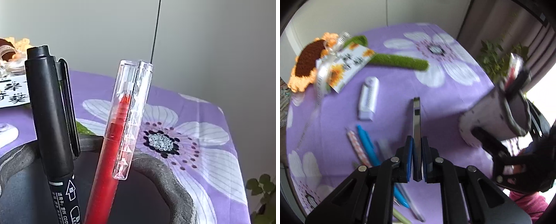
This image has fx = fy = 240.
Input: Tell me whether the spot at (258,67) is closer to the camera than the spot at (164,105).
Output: no
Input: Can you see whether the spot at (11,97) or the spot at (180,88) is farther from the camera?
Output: That would be the spot at (180,88).
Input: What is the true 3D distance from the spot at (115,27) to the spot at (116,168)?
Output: Straight line: 25.0 inches.
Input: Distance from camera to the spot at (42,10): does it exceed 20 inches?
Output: yes
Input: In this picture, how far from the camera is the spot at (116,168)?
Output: Close to 3.6 inches.
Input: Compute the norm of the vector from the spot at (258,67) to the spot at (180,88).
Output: That's roughly 9.8 inches.
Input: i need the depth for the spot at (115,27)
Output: I'd say 26.2 inches.
